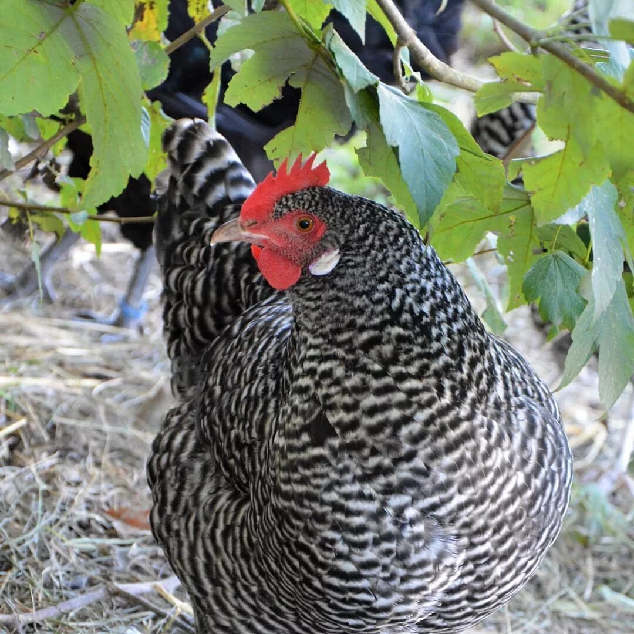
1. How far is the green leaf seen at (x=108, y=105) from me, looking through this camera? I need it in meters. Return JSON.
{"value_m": 0.627}
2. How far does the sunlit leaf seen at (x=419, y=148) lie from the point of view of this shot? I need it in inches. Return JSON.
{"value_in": 23.2}
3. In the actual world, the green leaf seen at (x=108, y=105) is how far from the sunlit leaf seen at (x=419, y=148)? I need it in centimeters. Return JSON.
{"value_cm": 16.5}
